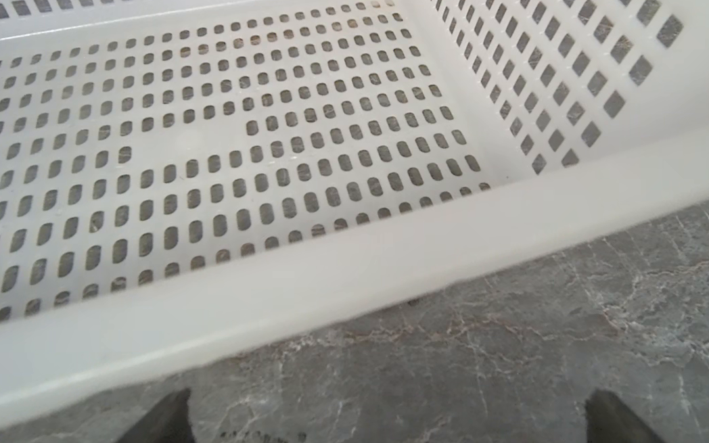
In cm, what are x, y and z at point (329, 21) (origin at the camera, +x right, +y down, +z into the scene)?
(-1.4, -11.1, 26.0)

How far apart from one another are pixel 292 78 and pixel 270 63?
0.68 inches

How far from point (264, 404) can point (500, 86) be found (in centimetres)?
15.6

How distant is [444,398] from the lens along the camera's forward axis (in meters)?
0.17

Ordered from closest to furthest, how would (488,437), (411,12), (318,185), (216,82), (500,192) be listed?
1. (500,192)
2. (488,437)
3. (318,185)
4. (216,82)
5. (411,12)

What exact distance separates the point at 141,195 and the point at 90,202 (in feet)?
0.07

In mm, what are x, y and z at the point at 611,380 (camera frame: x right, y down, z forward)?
(92, 53, 164)

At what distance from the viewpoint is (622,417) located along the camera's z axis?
84 mm

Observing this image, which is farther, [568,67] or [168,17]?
[168,17]

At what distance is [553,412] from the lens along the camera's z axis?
0.16 m

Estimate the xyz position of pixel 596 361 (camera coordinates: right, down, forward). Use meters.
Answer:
(0.089, 0.047, 0.168)

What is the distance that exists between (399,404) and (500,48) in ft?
0.49

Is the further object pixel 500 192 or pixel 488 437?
pixel 488 437

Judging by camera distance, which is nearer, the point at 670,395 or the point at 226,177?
the point at 670,395

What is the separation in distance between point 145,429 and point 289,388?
0.09 m

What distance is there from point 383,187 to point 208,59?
12.3 centimetres

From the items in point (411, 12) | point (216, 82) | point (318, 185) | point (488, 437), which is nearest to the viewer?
point (488, 437)

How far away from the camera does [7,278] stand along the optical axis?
0.19 m

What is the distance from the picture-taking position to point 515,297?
181 millimetres

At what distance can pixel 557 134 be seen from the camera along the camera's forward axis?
0.578 feet

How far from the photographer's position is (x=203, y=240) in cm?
19.1

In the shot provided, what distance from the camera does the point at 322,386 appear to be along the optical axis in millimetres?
168

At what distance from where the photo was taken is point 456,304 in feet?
0.59
